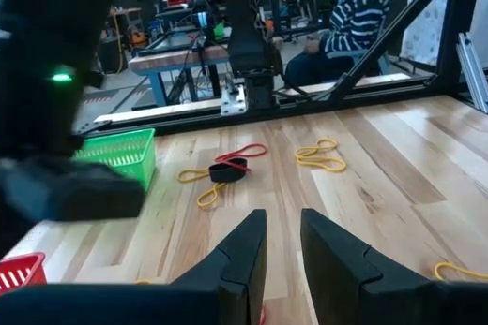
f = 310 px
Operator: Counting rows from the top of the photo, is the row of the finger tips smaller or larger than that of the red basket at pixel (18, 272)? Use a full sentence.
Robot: The row number is smaller for the finger tips.
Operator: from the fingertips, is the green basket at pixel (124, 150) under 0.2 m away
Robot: no
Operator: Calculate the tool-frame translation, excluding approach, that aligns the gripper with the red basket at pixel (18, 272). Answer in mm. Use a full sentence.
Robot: The in-plane displacement from the gripper axis to the red basket at pixel (18, 272) amounts to 213 mm to the left and 111 mm down.
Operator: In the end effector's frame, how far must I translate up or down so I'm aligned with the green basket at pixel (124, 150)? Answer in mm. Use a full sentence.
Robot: The TCP, moving up or down in the tool frame to center on the green basket at pixel (124, 150), needs to go 76 mm down.
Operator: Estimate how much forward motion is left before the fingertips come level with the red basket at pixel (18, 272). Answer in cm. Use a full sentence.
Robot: In the pointing direction, the distance still to close between the jaws and the red basket at pixel (18, 272) is 11.2 cm.
